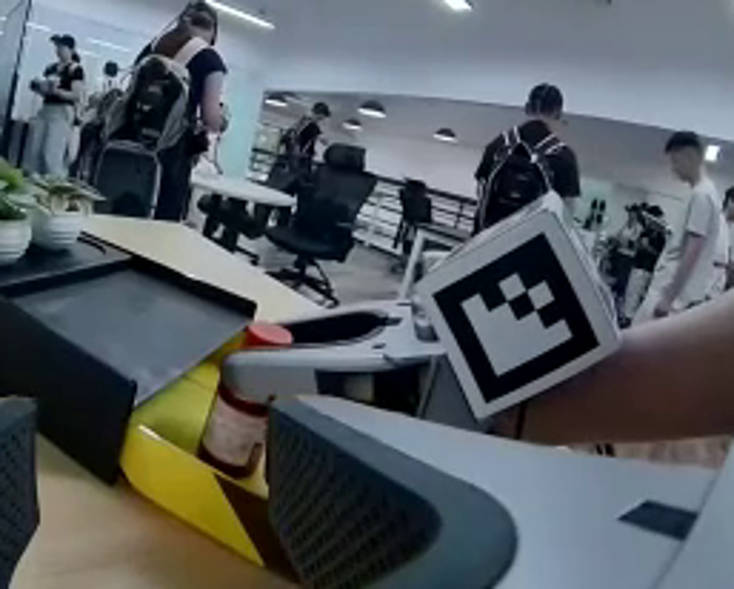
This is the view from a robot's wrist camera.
The estimated depth of pixel (347, 38) from the camera is 503 centimetres.
Seen from the camera, pixel (501, 115) lies at a depth of 484 centimetres.
The distance between the lens and pixel (18, 547) is 7 centimetres.
A string stretched from pixel (347, 38) to pixel (335, 204) would measure 311 centimetres.
The camera is separated from pixel (438, 118) by 502 centimetres.
Taking depth into account, pixel (438, 118) and pixel (18, 547) are 543 centimetres apart.
A string stretched from pixel (249, 327) to pixel (235, 567) would measure 14 centimetres.
The estimated depth of pixel (249, 327) from the camera is 28 centimetres.
